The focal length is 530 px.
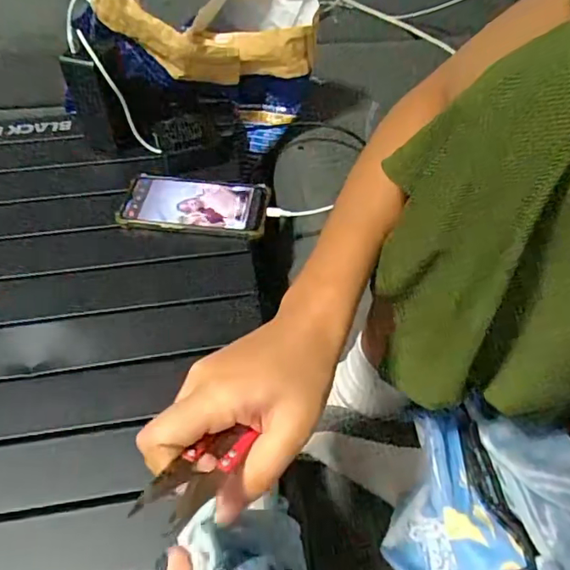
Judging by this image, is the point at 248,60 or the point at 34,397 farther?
the point at 248,60

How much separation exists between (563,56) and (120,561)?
43.5cm

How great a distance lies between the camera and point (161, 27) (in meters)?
0.60

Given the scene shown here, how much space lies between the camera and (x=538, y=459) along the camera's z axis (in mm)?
406

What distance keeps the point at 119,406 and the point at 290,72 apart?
1.534 ft

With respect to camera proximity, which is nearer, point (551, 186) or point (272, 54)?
point (551, 186)

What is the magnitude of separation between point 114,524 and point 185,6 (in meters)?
1.11

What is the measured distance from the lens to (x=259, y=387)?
0.889 feet

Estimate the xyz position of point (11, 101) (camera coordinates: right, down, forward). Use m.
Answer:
(-0.566, -0.384, 1.076)

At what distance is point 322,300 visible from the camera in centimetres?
32.0

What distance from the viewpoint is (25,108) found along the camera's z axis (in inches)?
42.65

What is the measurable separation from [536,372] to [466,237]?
0.304 feet

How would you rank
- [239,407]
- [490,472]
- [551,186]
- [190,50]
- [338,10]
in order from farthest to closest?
1. [338,10]
2. [190,50]
3. [490,472]
4. [239,407]
5. [551,186]

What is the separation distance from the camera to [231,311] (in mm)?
540

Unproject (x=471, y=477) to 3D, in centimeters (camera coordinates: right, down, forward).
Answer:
(15.1, 15.3, 44.6)

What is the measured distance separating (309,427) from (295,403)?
0.045ft

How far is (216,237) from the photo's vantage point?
592 mm

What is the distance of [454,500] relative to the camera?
435 millimetres

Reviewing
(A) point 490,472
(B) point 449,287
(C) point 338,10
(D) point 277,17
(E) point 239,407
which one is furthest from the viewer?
(C) point 338,10

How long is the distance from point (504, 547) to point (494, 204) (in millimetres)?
284

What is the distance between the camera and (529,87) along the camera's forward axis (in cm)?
24.4

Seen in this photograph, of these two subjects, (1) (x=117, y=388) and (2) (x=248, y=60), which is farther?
(2) (x=248, y=60)

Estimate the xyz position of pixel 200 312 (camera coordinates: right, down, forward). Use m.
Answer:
(-0.084, 0.025, 0.537)
